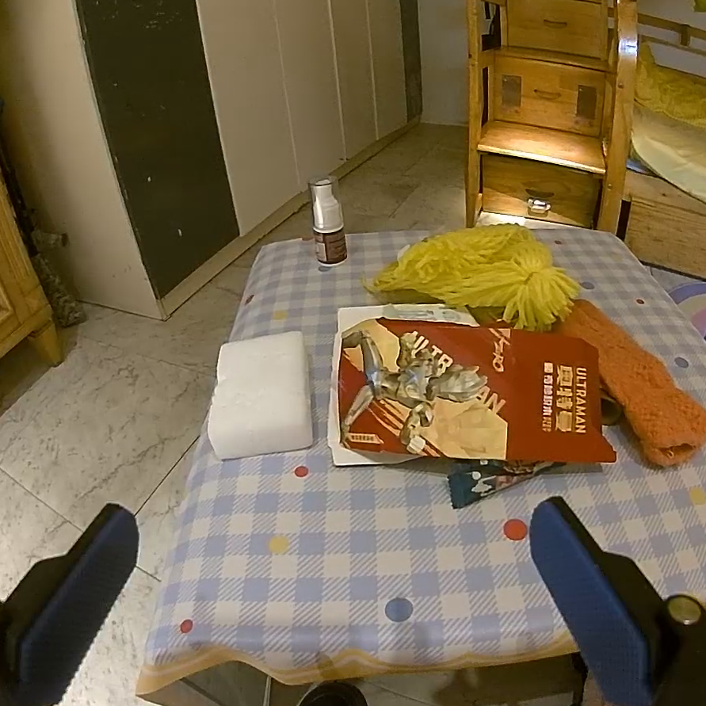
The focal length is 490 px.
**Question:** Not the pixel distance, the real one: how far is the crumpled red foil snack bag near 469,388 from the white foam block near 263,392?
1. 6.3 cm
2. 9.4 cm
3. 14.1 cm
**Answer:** 3.

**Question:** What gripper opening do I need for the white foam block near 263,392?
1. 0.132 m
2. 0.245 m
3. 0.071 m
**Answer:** 3.

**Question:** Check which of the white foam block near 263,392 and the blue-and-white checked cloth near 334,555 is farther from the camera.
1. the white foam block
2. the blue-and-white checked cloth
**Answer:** 1.

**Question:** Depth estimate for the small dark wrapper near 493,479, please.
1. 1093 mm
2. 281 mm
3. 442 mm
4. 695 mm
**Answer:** 2.

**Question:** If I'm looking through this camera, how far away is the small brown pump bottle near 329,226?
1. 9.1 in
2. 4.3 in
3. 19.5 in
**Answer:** 3.

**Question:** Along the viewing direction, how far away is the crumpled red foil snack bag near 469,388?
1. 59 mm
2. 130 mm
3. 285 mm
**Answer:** 3.

